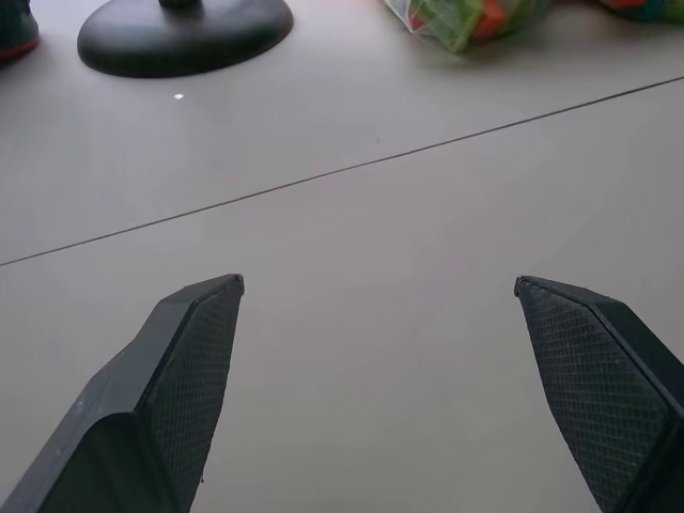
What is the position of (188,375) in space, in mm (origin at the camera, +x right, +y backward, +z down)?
(-25, -68, 19)

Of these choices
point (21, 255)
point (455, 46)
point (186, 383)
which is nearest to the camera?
point (186, 383)

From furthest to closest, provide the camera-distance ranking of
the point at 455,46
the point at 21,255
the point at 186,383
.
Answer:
1. the point at 455,46
2. the point at 21,255
3. the point at 186,383

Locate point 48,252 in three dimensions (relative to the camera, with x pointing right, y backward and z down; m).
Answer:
(-0.126, -0.179, -0.002)

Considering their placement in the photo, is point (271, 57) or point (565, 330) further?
point (271, 57)

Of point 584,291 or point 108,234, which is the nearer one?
point 584,291

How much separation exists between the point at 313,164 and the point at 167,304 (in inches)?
5.77

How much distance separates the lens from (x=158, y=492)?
0.204ft

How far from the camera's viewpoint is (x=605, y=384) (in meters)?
0.07

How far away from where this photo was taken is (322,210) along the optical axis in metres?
0.19

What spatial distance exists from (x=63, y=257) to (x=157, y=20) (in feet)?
0.72

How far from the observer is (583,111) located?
0.23 m

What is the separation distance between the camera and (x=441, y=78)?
0.860 feet

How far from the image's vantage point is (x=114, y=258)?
17.4 centimetres

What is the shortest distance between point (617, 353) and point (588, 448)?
19 millimetres

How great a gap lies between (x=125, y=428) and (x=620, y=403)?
0.243ft

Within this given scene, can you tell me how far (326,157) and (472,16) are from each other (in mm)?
144

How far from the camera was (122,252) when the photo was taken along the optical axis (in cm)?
17.6

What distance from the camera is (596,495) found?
69 millimetres

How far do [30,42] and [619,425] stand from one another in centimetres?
41.1

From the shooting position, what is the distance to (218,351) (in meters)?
0.08

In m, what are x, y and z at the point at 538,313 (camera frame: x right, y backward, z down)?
(0.042, -0.090, 0.012)

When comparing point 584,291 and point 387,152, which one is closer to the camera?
point 584,291
